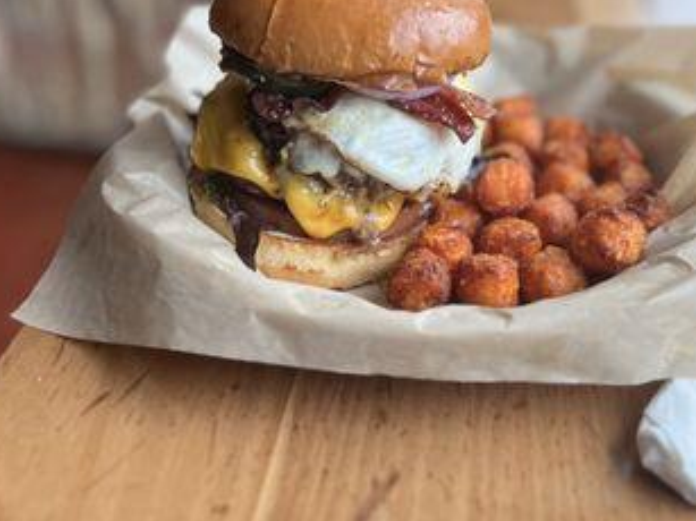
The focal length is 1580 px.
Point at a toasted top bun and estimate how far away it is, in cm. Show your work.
Location: (352, 12)
Endpoints: (211, 5), (490, 23)
Apparent span = sqrt((490 - 211)^2 + (23 - 5)^2) = 280 px
Physical span: about 10.8 cm
Distance from the camera = focal length * physical span / apparent span = 1580 * 10.8 / 280 = 60.9 cm
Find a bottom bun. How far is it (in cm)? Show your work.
Location: (311, 252)
Endpoints: (196, 214), (393, 268)
Apparent span = sqrt((393 - 196)^2 + (268 - 214)^2) = 204 px
Physical span: about 8.1 cm
Distance from the camera = focal length * physical span / apparent span = 1580 * 8.1 / 204 = 62.7 cm
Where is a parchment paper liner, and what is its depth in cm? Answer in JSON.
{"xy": [629, 327], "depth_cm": 56.5}
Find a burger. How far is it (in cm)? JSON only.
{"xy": [336, 105], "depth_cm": 62.2}
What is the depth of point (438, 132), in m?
0.633
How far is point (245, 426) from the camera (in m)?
0.563
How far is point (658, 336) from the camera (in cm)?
56.7
